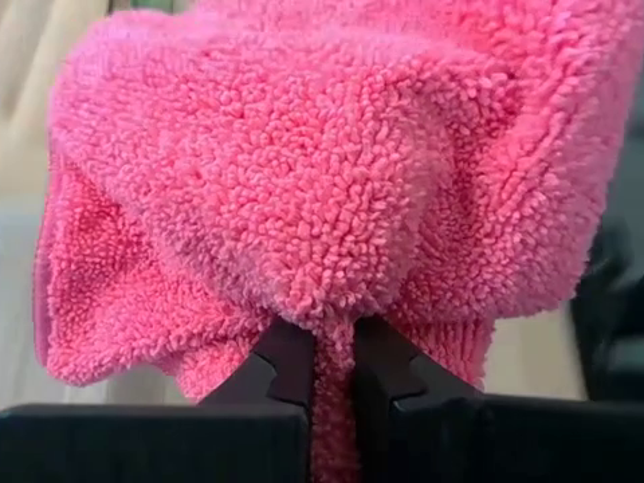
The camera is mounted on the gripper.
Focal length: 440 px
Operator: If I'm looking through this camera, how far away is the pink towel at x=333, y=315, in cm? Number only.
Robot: 9.3
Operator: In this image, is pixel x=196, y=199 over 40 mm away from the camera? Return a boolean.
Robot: true
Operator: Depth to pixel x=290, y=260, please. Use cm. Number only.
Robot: 9.4
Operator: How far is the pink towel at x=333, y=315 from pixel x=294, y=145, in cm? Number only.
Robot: 3.9
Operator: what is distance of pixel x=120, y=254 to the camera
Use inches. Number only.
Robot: 4.7
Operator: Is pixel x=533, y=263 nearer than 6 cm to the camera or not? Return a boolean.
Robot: false
